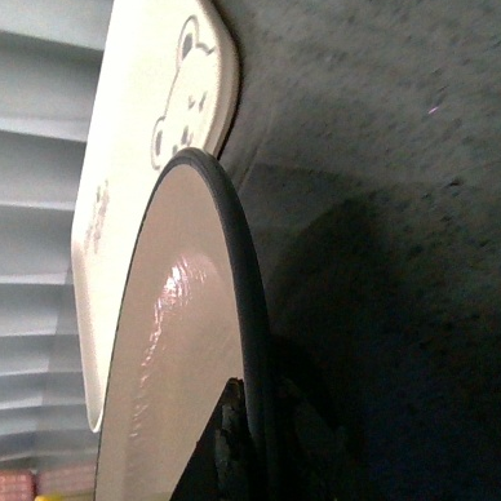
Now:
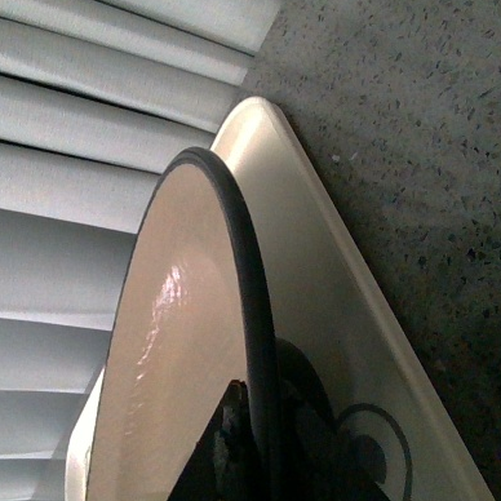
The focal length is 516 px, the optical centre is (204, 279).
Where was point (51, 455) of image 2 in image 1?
[64, 280]
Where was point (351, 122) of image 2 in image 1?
out of view
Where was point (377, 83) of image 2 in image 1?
out of view
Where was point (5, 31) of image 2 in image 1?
out of view
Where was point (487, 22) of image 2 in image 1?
out of view
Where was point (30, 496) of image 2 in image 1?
[49, 330]
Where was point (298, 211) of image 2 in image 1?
out of view
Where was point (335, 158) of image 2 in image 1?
out of view
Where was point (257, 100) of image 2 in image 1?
out of view
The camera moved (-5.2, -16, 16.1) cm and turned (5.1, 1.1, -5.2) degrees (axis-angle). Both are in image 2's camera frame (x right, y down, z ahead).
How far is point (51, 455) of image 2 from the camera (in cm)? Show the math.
Match in image 1: (64, 280)
Lens distortion: small
Without the rotation = (64, 280) rotated by (-5.1, -1.1, 5.2) degrees = (51, 313)
Shift in y = 313 - 455 = -142 px
Pixels from centre = 313 - 279 = 34 px
Depth = (focal length * move down - pixels from centre * move ahead) / shift = (516 * (-16) - 34 * 16.1) / (-142) = (-8256 - 547.4) / (-142) = -8803.4 / (-142) = 62.0 cm
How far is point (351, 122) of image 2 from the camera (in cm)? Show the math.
Match in image 1: out of view, so can't triangulate
Depth by eye ≈ 18.7 cm
